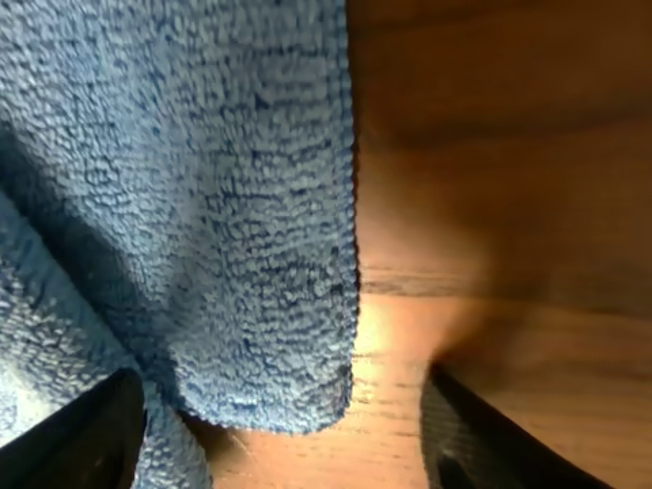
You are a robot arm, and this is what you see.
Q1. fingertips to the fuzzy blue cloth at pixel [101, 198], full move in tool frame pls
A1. 35 mm left, then 43 mm up, then 10 mm forward

